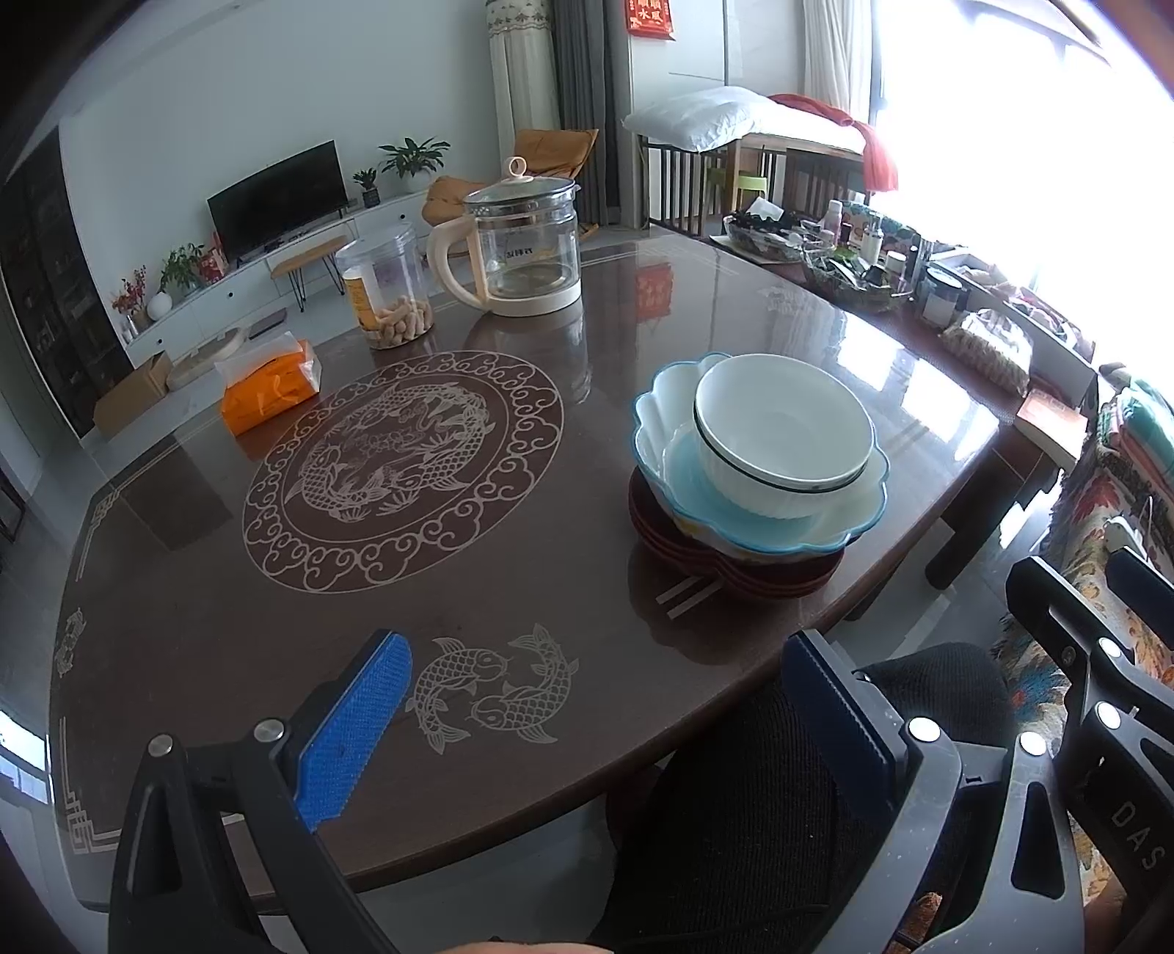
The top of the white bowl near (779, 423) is 4.6 inches above the table.
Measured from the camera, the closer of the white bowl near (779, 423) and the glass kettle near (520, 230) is the white bowl.
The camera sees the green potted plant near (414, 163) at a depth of 79.7 inches.
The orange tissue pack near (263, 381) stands 3.1 inches high.
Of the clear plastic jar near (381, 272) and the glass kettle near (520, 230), the clear plastic jar is less tall.
